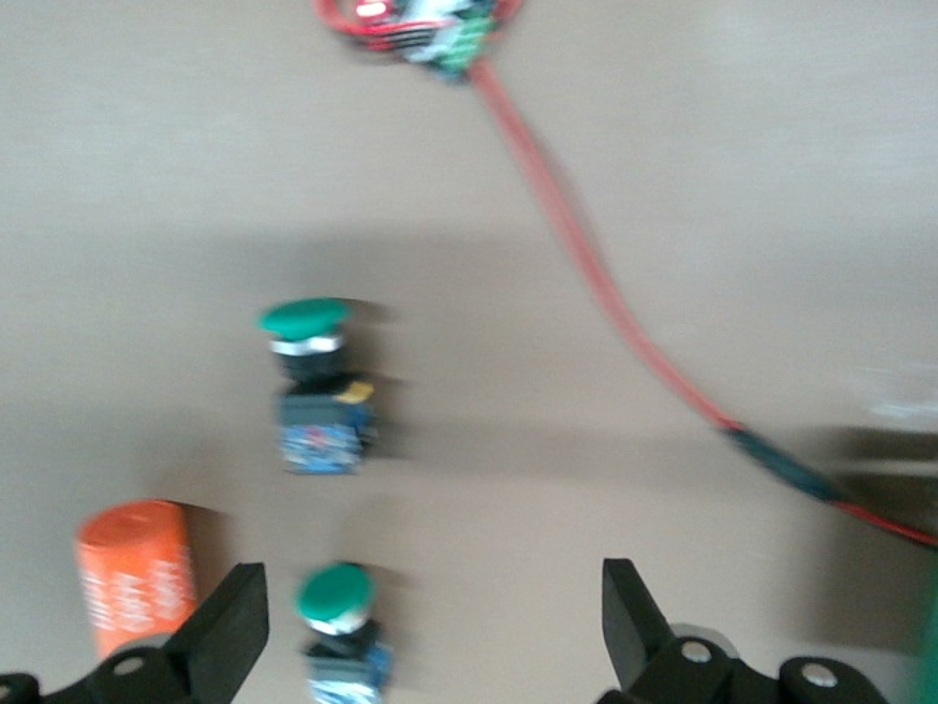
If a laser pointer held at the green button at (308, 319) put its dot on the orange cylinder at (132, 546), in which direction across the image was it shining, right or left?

left

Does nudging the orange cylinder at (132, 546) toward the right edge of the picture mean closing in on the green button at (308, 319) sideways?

yes

